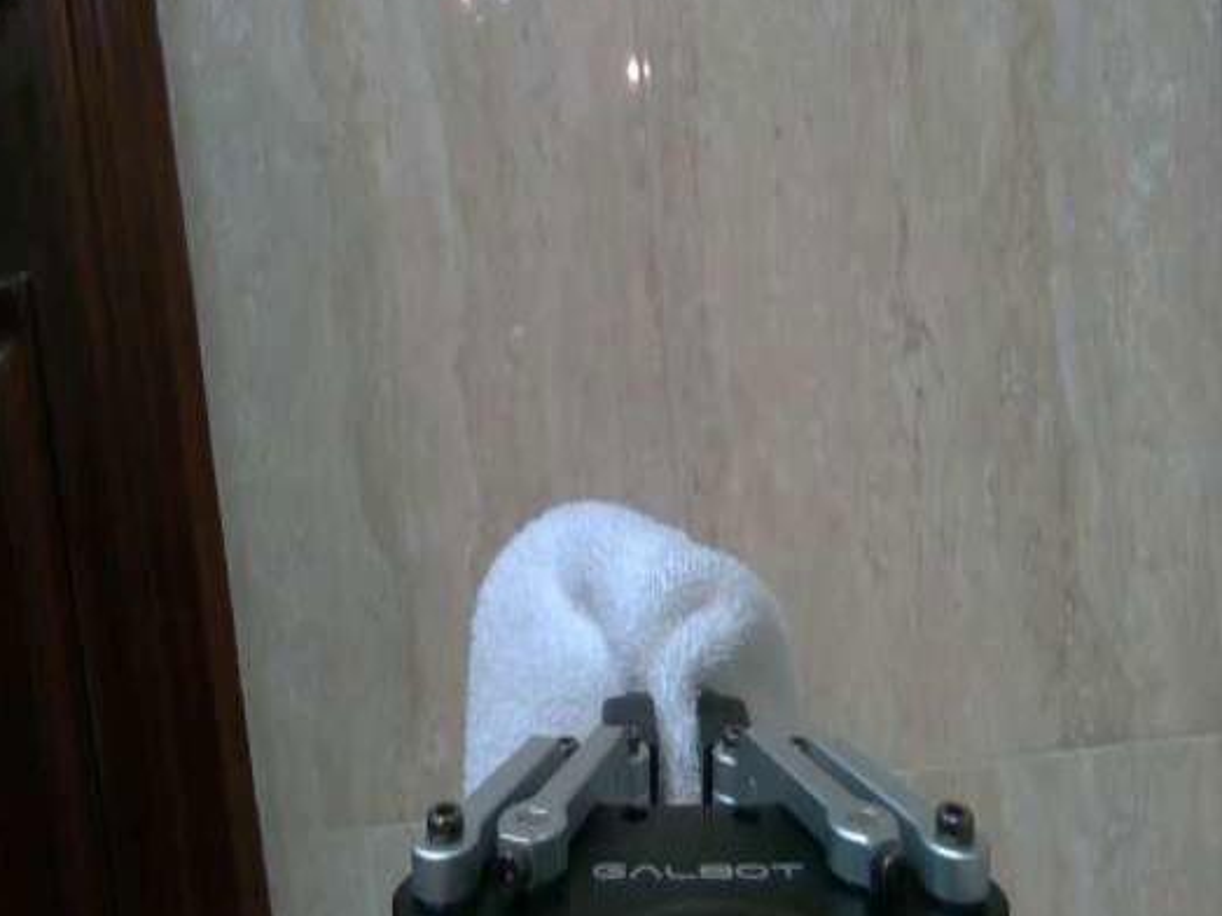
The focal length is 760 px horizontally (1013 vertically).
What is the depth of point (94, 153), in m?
0.38
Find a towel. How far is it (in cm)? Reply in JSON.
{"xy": [618, 632], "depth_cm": 20.8}
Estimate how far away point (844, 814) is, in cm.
13.6
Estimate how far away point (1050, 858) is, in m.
0.36
